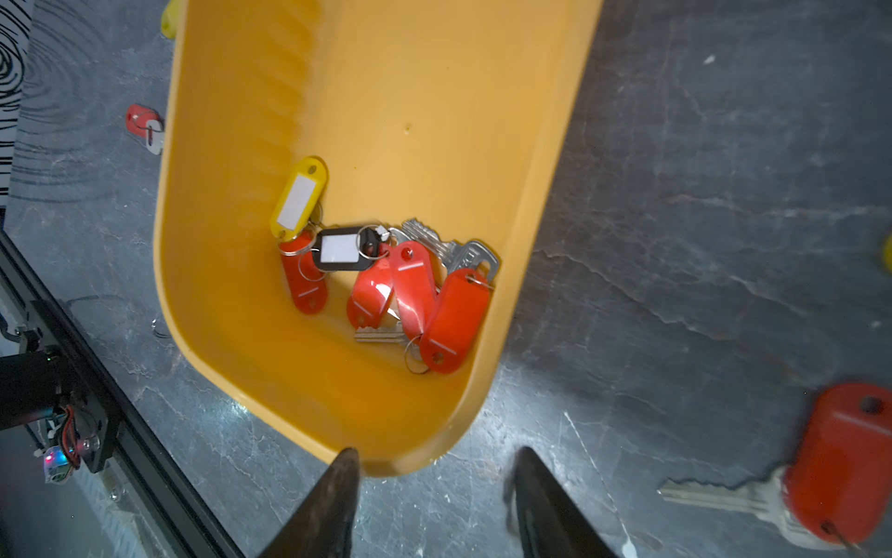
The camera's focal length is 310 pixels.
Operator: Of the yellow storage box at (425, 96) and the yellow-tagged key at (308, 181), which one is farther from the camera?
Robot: the yellow-tagged key
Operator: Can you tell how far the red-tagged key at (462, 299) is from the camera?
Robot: 15 cm
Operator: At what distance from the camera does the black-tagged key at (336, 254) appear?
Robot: 17 cm
